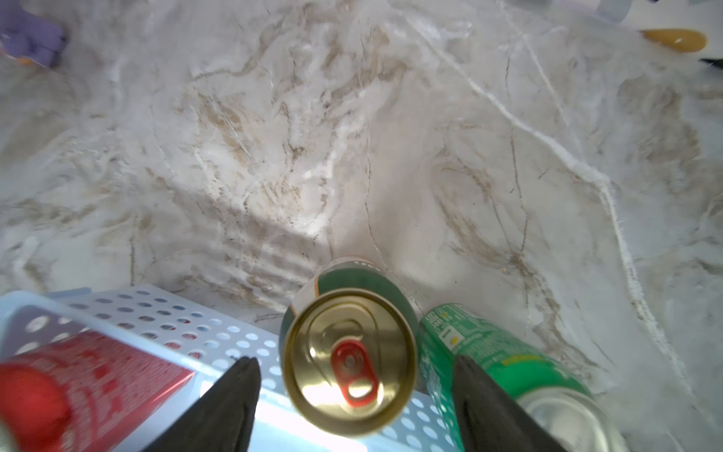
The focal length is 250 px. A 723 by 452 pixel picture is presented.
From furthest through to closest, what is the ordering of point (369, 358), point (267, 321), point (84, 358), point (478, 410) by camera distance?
point (267, 321), point (84, 358), point (369, 358), point (478, 410)

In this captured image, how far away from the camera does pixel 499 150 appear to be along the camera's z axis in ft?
0.727

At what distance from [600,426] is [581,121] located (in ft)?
0.736

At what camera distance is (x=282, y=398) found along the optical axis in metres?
0.131

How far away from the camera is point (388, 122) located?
22.2 centimetres

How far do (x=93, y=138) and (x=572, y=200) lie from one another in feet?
1.378

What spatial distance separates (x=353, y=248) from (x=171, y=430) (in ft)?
0.535

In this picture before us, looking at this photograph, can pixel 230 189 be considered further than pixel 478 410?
Yes

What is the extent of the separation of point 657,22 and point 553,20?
8.6 centimetres

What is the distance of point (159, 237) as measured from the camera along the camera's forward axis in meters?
0.217

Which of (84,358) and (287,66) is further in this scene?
(287,66)

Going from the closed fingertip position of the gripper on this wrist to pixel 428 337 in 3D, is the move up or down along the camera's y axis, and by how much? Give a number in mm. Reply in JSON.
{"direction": "down", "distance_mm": 23}

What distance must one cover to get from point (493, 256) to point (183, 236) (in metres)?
0.266

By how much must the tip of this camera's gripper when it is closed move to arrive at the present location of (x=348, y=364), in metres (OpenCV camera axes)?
(-0.004, 0.002, 0.008)

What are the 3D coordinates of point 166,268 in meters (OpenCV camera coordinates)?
(-0.162, 0.034, 0.216)

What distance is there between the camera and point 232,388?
78 millimetres

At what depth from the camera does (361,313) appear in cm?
10.6

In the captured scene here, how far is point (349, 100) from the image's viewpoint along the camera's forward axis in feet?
0.732

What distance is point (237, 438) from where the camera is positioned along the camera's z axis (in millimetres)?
82

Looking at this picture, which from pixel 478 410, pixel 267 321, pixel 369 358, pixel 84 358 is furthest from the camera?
pixel 267 321

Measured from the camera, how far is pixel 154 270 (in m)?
0.216

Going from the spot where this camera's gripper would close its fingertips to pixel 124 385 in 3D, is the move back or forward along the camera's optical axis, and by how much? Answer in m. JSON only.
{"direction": "forward", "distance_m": 0.038}

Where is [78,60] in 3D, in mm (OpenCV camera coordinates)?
(-245, -135, 223)

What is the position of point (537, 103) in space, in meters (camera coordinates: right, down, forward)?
(0.160, -0.100, 0.223)

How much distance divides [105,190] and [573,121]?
1.350 feet

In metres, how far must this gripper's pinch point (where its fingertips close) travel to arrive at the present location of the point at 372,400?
0.019

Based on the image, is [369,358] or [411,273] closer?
[369,358]
